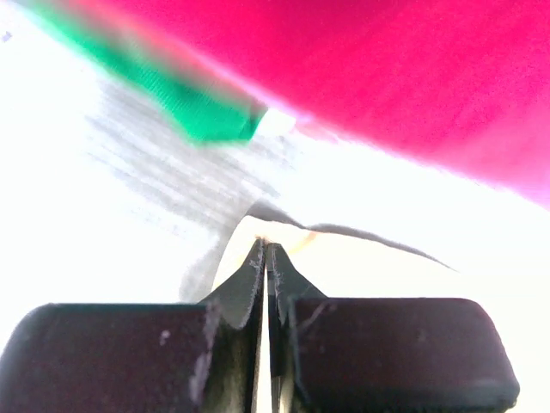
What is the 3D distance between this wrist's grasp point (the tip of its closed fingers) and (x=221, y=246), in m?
0.026

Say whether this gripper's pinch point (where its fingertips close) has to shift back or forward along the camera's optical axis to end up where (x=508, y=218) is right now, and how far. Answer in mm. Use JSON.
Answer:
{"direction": "forward", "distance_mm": 32}

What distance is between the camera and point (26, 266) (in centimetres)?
15.0

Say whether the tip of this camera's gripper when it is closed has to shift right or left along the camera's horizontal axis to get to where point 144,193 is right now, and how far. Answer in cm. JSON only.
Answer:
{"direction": "left", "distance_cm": 5.4}

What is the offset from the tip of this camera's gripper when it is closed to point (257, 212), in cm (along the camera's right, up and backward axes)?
(-0.5, 1.6, -0.9)

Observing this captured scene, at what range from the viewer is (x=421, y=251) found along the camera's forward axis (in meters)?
0.179

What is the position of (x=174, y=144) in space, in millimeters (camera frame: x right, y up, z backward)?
(-43, 27, -143)

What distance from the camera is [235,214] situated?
0.515ft

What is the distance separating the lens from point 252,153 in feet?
0.489

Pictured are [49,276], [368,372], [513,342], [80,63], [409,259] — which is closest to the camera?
[368,372]

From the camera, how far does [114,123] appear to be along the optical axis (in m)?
0.137

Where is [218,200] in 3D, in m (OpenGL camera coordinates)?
(-0.026, 0.004, -0.154)

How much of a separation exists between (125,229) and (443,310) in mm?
145

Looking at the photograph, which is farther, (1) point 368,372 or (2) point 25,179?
(2) point 25,179

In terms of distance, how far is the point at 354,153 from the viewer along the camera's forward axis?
0.156 m

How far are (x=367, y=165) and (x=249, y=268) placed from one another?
8.3cm

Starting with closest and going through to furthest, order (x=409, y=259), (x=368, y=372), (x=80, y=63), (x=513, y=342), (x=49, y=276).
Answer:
(x=368, y=372), (x=80, y=63), (x=49, y=276), (x=409, y=259), (x=513, y=342)

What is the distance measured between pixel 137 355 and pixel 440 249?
0.181m

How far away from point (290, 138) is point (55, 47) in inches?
3.82

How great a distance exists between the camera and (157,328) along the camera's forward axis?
3.2 cm

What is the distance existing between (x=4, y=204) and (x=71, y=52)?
69mm

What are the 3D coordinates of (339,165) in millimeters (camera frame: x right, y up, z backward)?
(29, 20, -157)

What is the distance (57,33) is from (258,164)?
0.090 metres

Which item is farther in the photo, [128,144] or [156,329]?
[128,144]

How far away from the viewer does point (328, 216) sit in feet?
0.540

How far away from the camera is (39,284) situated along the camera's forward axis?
154mm

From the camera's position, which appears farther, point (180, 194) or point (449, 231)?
point (449, 231)
